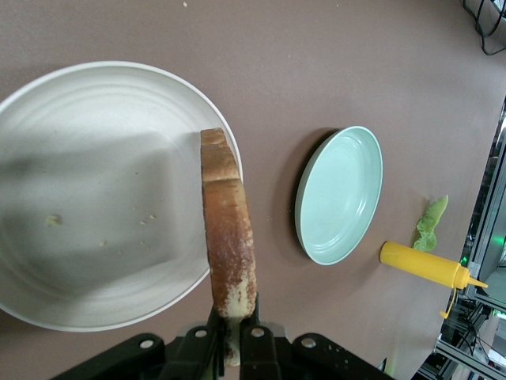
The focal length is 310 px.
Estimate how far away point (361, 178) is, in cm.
48.5
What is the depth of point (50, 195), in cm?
20.0
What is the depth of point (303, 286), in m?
0.46
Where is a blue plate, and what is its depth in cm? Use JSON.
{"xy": [340, 186], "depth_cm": 45.5}
